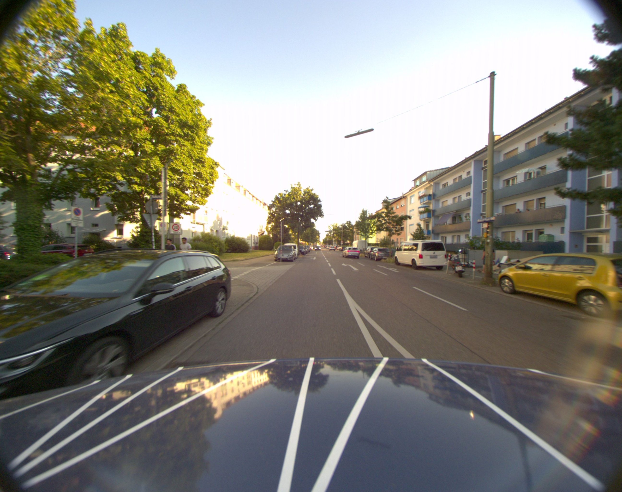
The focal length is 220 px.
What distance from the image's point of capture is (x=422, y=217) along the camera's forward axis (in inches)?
1493

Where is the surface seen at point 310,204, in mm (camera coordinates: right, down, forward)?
(-254, -5892, 29217)

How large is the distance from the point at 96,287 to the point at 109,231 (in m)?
25.0

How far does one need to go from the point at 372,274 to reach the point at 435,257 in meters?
4.85

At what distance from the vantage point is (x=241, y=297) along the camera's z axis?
709 cm

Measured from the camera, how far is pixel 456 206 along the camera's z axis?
29.4 meters

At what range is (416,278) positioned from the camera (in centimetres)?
1172

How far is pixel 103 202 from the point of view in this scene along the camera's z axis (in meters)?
22.0

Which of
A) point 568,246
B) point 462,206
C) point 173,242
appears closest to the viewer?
point 568,246

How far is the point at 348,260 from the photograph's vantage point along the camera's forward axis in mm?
23680

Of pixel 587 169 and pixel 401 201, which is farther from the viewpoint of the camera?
pixel 401 201

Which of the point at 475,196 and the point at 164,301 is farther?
the point at 475,196

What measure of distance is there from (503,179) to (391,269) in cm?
1809

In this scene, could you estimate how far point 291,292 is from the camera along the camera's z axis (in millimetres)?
7705

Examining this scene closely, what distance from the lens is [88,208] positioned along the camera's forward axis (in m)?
22.0

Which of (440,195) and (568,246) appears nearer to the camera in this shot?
(568,246)

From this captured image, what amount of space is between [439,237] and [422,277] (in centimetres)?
2753

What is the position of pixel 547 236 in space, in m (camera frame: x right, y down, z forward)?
(19.74, -1.03, 18.35)

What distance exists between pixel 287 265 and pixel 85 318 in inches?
612

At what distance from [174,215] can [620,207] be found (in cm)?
2562

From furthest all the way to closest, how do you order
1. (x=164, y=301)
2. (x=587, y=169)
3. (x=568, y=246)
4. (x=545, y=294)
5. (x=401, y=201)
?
(x=401, y=201) → (x=568, y=246) → (x=587, y=169) → (x=545, y=294) → (x=164, y=301)

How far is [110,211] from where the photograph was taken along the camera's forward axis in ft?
58.0

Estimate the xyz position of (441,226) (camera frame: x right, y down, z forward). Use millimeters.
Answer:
(20571, -3555, 34792)
